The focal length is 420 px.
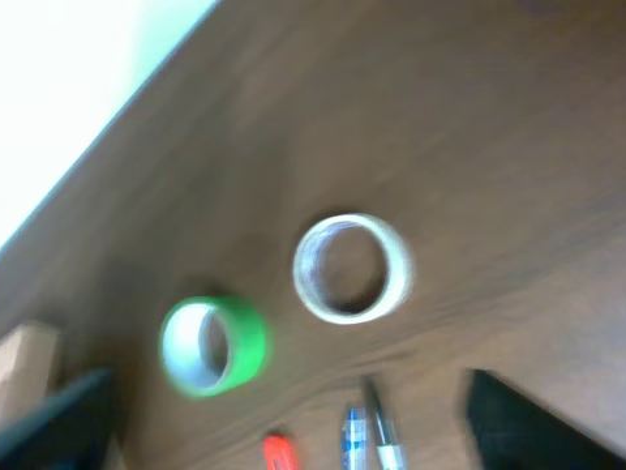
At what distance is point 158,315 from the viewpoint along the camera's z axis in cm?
46.8

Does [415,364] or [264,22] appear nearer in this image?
[415,364]

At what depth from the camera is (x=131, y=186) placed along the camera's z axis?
504 millimetres

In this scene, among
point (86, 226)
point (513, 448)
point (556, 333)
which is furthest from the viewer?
point (86, 226)

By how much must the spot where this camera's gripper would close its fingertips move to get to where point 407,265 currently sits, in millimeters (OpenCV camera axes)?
(82, -9, 261)

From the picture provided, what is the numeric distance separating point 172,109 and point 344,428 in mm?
385

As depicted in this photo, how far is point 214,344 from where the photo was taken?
0.433 metres

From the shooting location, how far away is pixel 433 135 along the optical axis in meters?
0.356

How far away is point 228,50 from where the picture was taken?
45.6cm

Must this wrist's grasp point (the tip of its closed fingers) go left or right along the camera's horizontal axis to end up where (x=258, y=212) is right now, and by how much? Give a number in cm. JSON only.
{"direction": "left", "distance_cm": 5.0}

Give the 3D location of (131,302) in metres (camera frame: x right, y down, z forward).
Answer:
(-0.214, 0.079, 0.488)

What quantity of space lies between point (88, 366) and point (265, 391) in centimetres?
25.8

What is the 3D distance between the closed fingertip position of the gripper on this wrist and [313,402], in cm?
30.9

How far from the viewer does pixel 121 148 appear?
0.516 m

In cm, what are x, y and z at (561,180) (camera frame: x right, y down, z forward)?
(18.1, -3.9, 31.4)

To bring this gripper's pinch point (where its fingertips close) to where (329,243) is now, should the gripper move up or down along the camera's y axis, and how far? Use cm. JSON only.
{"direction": "up", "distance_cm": 2.7}

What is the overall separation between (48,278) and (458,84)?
1.814 feet

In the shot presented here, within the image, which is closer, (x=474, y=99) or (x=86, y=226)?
(x=474, y=99)

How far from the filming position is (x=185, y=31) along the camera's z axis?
486 mm

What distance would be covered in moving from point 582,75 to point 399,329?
0.235 metres

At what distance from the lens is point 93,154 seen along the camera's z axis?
0.539 m

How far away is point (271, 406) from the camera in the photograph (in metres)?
0.399

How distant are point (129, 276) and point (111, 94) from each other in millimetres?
222

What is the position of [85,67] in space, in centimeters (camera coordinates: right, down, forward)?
(-25.4, -18.7, 45.7)

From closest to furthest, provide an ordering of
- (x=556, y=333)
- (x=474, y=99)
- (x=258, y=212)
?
(x=556, y=333) < (x=474, y=99) < (x=258, y=212)

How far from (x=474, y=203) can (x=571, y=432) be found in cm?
29.0

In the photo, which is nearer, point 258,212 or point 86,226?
point 258,212
